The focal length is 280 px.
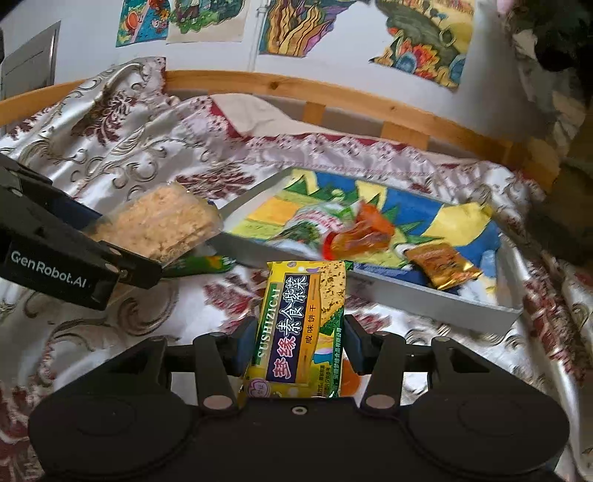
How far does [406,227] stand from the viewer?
393mm

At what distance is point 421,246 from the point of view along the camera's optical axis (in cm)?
35.6

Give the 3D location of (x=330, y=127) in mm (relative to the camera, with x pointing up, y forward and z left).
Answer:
(307, 612, -73)

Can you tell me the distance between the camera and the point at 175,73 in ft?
1.95

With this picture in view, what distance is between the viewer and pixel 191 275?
266 millimetres

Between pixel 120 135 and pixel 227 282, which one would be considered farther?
pixel 120 135

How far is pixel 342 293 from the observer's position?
0.496ft

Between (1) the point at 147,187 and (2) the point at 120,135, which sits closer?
(1) the point at 147,187

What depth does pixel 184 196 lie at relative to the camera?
0.652 feet

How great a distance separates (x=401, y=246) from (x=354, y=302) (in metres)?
0.14

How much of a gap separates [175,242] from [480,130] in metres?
0.76

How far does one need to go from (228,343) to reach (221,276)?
0.18m

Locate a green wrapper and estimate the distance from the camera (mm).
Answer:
[200, 265], 273 mm

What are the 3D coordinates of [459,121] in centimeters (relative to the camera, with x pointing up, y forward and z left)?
(35.1, 57.6, -41.6)

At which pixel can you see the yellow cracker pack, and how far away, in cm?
(300,326), 13.9 cm

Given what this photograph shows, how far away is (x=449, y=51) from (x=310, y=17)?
363 millimetres

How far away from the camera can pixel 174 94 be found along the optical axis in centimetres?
62.0

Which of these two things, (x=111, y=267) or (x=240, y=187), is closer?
(x=111, y=267)

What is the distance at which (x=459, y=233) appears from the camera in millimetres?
382
